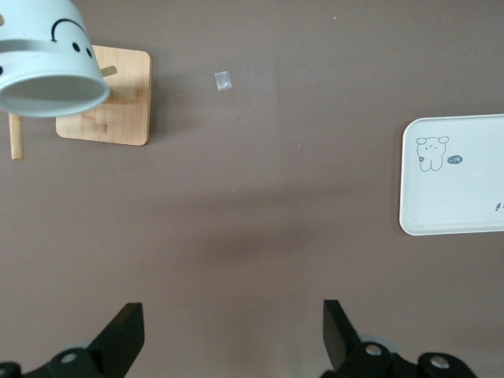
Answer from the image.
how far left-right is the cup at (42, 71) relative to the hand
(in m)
Left by 0.164 m
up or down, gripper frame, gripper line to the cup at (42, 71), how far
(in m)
Up by 0.154 m
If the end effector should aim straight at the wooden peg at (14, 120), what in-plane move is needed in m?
Left by 0.238 m, up by 0.123 m
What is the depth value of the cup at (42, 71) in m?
0.249 m
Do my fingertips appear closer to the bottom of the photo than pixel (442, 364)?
No
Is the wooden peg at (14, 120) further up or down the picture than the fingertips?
Up
